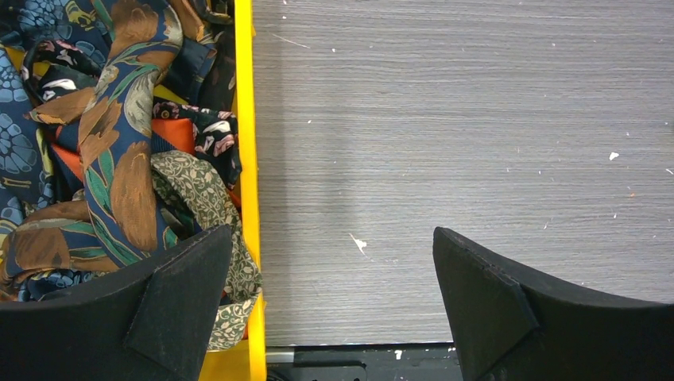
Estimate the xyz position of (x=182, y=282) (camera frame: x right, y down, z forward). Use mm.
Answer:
(-47, 27, 103)

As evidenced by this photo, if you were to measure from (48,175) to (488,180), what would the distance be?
373 millimetres

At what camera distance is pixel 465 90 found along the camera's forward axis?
0.338 metres

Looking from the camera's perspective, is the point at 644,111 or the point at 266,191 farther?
the point at 644,111

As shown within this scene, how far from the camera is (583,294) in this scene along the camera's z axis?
0.249 feet

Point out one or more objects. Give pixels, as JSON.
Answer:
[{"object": "loose ties", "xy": [119, 158]}]

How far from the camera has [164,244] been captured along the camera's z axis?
0.189m

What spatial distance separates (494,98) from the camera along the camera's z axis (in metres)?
0.341

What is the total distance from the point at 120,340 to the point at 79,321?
1.4 centimetres

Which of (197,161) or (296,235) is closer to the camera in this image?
(197,161)

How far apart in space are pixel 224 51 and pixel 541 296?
307 mm

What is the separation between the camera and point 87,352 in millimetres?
64

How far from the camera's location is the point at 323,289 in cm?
33.2

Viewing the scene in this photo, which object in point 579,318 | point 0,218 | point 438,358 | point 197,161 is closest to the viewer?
point 579,318

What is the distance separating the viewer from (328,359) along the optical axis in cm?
33.4

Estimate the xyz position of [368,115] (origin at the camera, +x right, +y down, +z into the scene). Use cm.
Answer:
(3.0, -7.5, 33.1)

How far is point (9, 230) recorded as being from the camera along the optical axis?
276 millimetres

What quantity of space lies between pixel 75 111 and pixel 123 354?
9.25 inches
